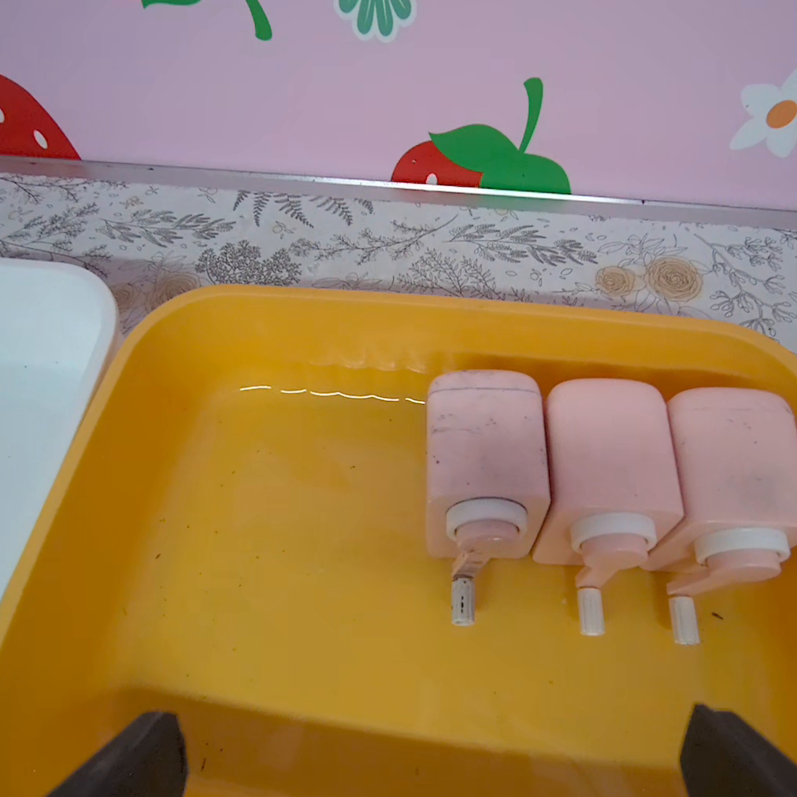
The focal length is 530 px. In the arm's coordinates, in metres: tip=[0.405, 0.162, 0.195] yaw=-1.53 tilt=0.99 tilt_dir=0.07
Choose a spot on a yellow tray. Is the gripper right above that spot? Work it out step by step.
Yellow tray: pixel (436, 775)
Spot straight below the gripper: (448, 768)
Gap right in the image ≈ -0.006 m
Gap up in the image ≈ -0.003 m
Image right, in the arm's axes = (cos(yaw), sin(yaw)) = (cos(-1.53), sin(-1.53)) = (0.041, -0.999)
Image up, in the arm's axes = (-sin(yaw), cos(yaw)) = (0.999, 0.041)
Move = gap right × image right + gap up × image up = -0.006 × (0.041, -0.999) + (-0.003) × (0.999, 0.041) = (-0.003, 0.006) m
Target = tip + move = (0.405, 0.162) + (-0.003, 0.006) = (0.402, 0.168) m
Distance to move = √((-0.003)² + 0.006²) = 0.007 m
Lined up (within 0.02 m)? 0.007 < 0.02, so yes
